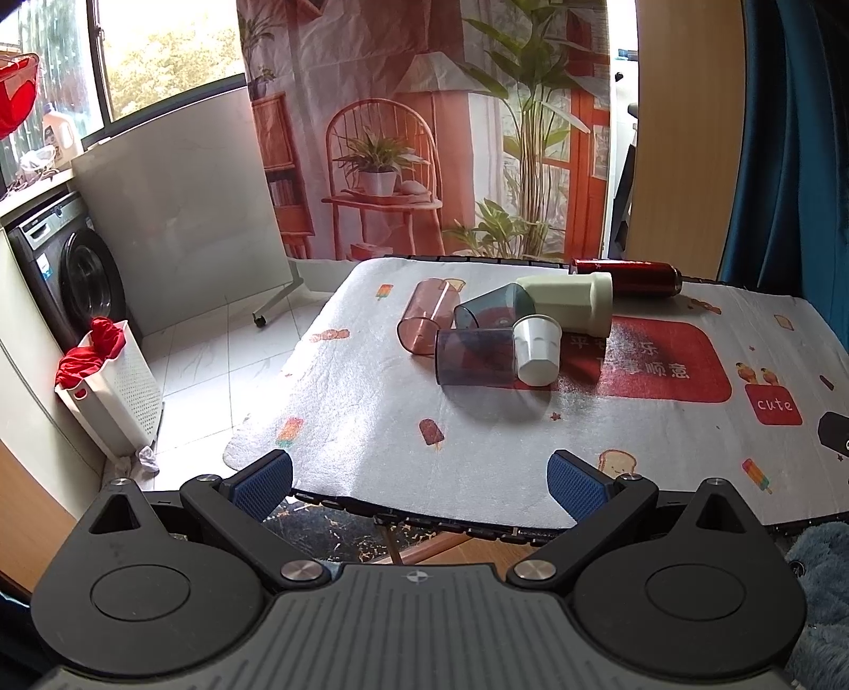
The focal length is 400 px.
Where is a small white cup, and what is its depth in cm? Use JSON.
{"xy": [536, 350], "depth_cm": 43.4}
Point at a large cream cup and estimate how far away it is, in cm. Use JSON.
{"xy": [571, 302], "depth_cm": 48.0}
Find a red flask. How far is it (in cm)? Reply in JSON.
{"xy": [626, 276], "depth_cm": 55.8}
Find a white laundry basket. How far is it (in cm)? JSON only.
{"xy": [114, 390], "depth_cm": 90.5}
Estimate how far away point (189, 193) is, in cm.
139.5
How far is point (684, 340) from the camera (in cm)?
49.1
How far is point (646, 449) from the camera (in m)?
0.367
